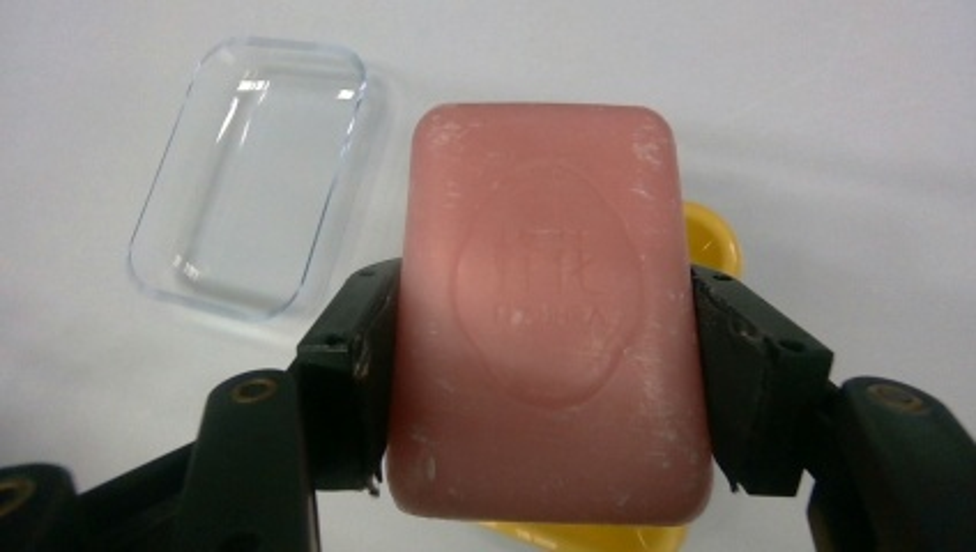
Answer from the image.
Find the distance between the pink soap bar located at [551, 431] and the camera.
Approximately 7.4 centimeters
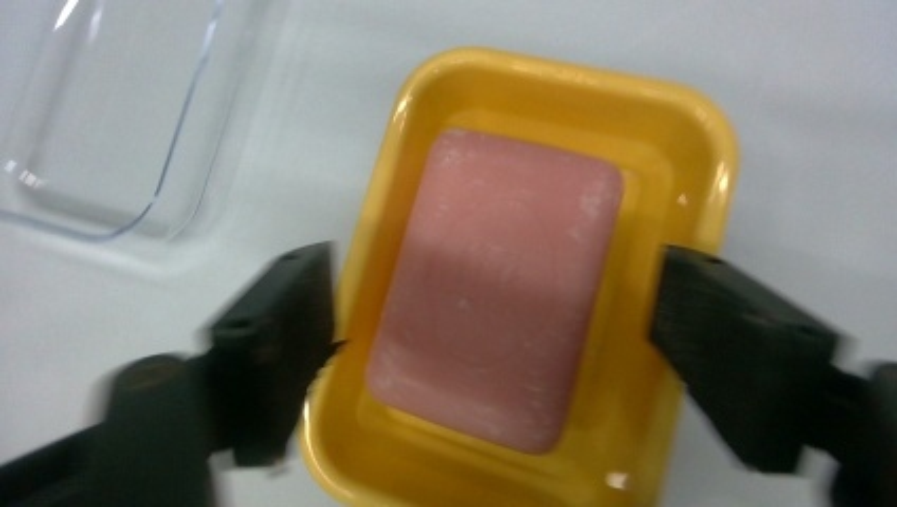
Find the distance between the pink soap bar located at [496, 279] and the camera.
Approximately 11.6 centimeters
